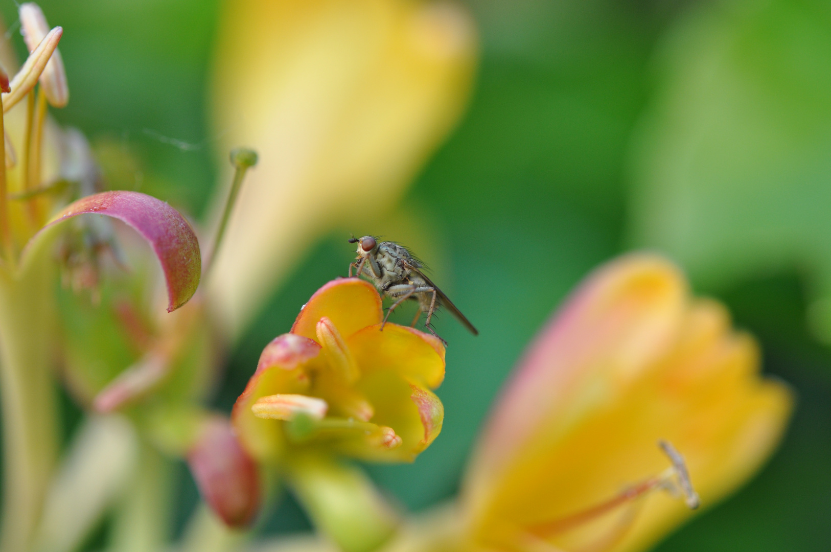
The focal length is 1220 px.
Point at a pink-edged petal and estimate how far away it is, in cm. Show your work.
Position in the image: (586, 353)
Edges: (466, 485), (674, 265)
Size in pixels = sqrt((674 - 466)^2 + (485 - 265)^2) = 303 px
Physical size ≈ 1.8 cm
Depth = focal length * physical size / size in pixels = 1220 * 1.8 / 303 = 7.2 cm
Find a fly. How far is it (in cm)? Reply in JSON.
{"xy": [400, 279], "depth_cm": 5.9}
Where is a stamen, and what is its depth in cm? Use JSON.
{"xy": [628, 496], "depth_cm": 7.1}
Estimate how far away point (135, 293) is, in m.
0.074
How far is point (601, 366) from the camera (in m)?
0.073
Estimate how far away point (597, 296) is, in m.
0.075
